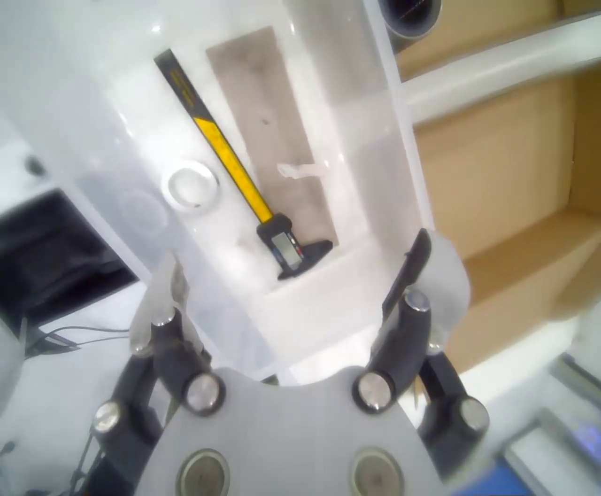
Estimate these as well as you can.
The camera is separated from point column 495, row 365 by 17.3 inches.
Relative to the camera, point column 489, row 326 sits at a depth of 12.5 inches.
Point column 110, row 117 is farther from the camera than point column 176, row 323 by 4.1 inches.
Checking point column 196, row 112 against point column 385, row 251, the one with less depth is point column 196, row 112.
